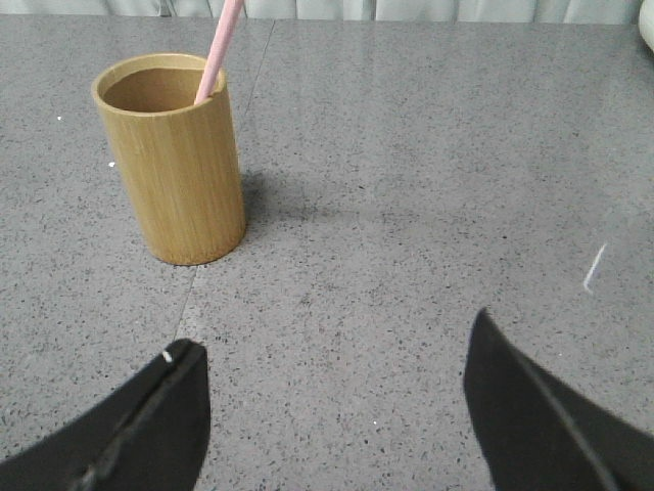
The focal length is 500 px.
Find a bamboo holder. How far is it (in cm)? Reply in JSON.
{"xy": [174, 147], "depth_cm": 30.7}
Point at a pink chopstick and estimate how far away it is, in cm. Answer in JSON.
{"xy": [228, 19], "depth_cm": 26.8}
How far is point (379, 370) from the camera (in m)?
0.318
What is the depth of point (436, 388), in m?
0.310
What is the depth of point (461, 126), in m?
0.516
